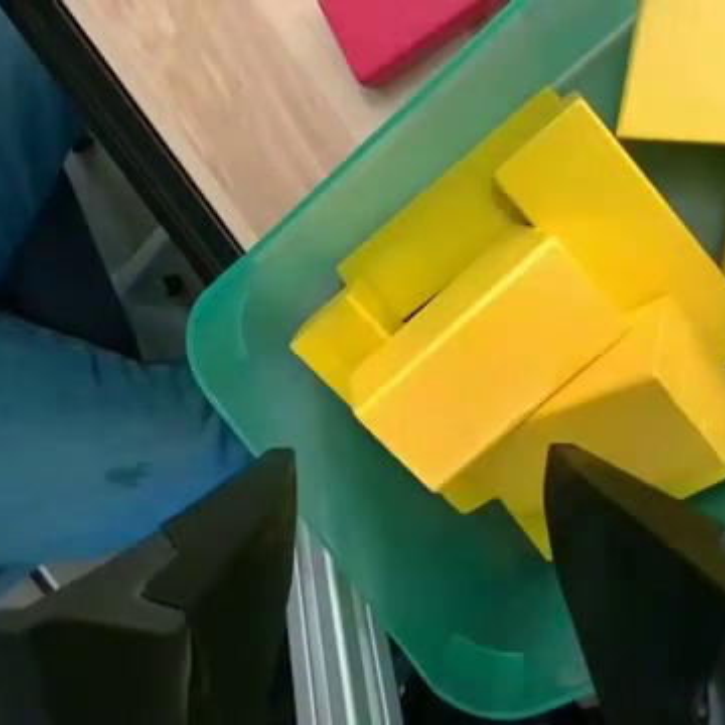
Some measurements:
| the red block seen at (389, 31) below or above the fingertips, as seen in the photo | above |
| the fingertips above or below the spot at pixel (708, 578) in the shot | above |
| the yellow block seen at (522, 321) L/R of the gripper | right |
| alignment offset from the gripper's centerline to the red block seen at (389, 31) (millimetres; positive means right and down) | (-3, -80) |
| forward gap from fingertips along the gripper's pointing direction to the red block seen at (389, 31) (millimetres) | 103 |
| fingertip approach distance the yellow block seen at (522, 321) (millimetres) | 50 |
